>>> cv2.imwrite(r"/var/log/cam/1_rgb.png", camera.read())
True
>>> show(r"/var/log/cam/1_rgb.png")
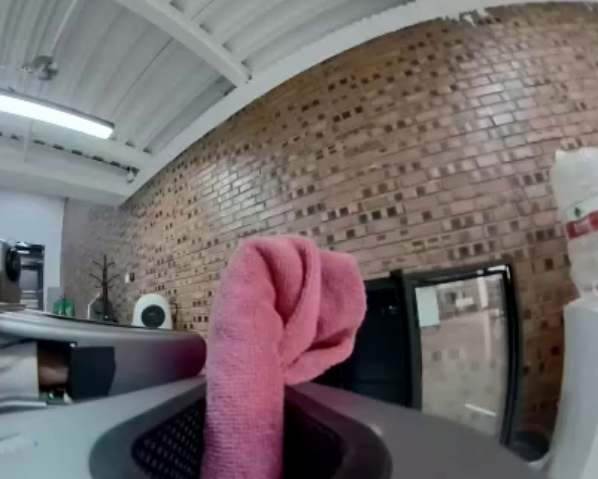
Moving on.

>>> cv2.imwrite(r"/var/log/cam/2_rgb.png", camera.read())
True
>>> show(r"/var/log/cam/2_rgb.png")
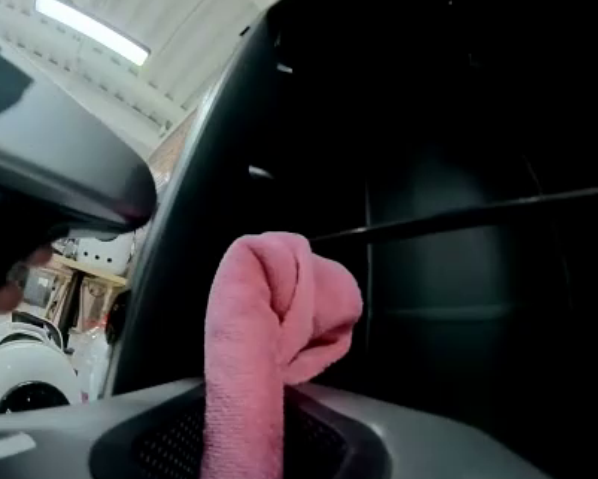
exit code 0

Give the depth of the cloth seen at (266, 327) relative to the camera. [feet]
0.3 feet.
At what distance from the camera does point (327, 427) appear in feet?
0.2 feet.
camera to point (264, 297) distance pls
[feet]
0.3 feet.
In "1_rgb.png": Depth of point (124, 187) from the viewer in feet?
7.6 feet.
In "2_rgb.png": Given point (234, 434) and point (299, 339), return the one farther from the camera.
Point (299, 339).
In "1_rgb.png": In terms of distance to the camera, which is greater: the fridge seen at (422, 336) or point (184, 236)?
Point (184, 236).
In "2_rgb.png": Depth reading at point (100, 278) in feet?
3.1 feet.
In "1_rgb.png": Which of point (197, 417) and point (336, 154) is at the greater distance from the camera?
Point (336, 154).
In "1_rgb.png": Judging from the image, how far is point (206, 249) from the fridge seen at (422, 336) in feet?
4.7 feet.
